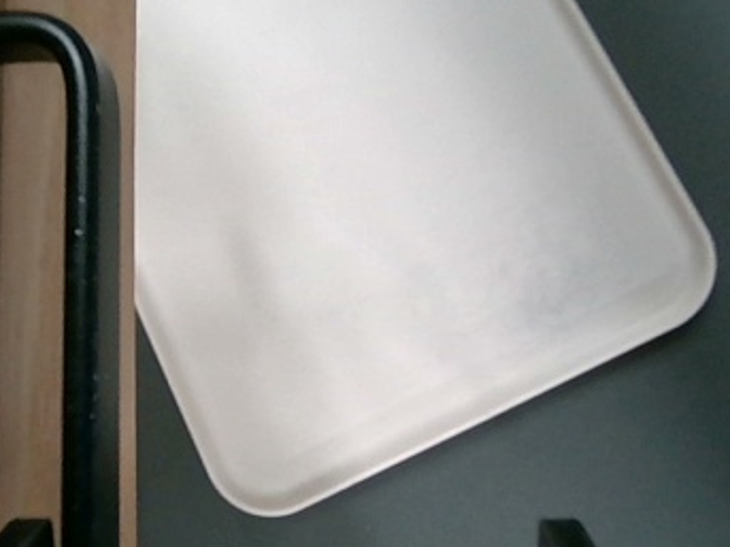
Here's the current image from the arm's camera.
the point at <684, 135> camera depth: 413mm
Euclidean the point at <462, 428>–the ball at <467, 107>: ball not found
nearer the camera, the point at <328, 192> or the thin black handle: the thin black handle
